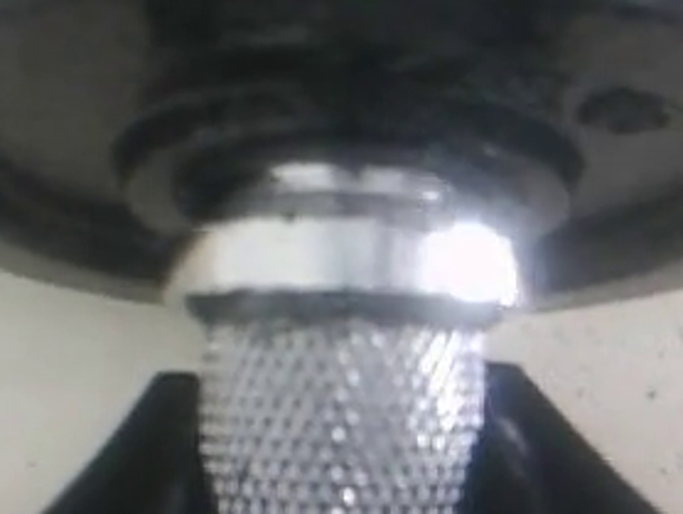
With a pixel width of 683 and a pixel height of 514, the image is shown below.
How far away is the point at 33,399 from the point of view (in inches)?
6.03

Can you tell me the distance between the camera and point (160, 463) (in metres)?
0.096

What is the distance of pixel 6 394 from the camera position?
153mm

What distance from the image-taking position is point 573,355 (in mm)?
162

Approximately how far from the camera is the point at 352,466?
0.091 m

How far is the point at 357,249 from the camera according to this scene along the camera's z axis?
89 mm
